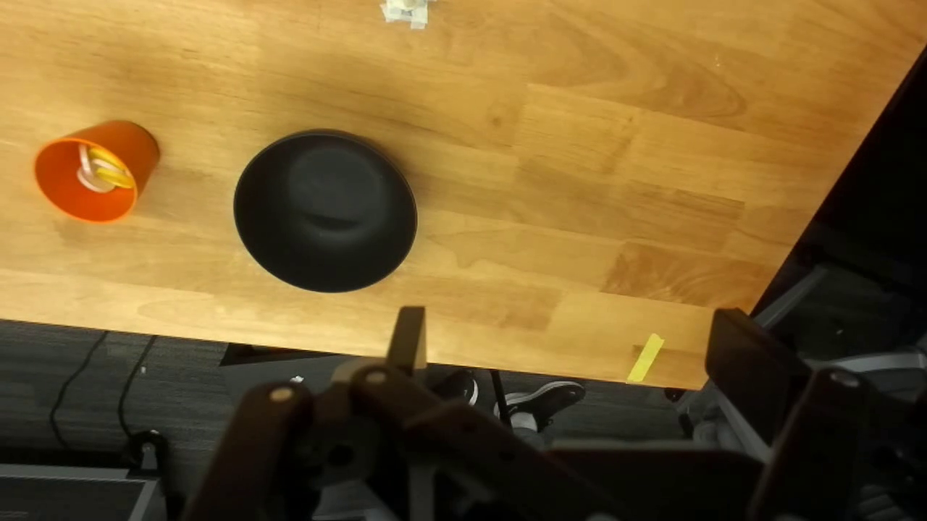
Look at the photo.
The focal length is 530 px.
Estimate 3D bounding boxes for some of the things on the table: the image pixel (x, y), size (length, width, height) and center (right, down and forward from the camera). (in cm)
orange cup: [56, 164], [8.2, 7.6, 7.7], [-32.5, -9.0, 48.6] cm
black bowl: [319, 210], [16.7, 15.3, 5.7], [-13.5, -5.2, 54.4] cm

